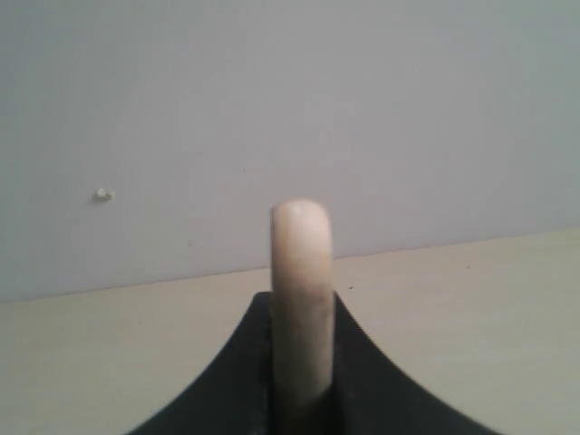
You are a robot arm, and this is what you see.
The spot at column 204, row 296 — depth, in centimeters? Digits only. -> 51.1
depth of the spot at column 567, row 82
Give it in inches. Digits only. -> 16.4
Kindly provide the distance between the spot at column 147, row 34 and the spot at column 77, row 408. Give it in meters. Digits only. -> 0.352
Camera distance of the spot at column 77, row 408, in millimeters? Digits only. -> 390
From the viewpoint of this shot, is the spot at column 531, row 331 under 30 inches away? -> Yes.
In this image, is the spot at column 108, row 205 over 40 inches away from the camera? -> No.
